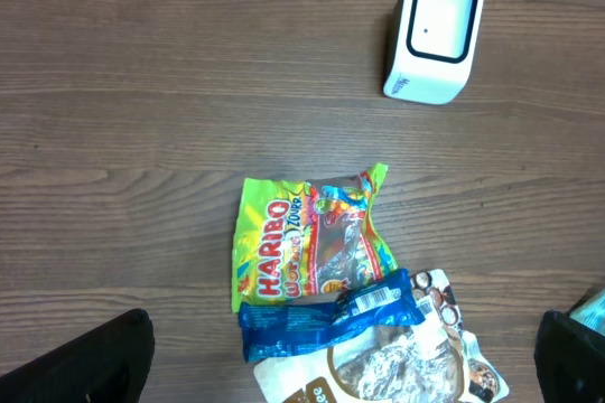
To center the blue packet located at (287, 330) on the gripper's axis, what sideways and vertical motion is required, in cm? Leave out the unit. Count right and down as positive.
(-5.1, 20.1)
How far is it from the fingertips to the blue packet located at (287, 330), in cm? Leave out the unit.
28.6
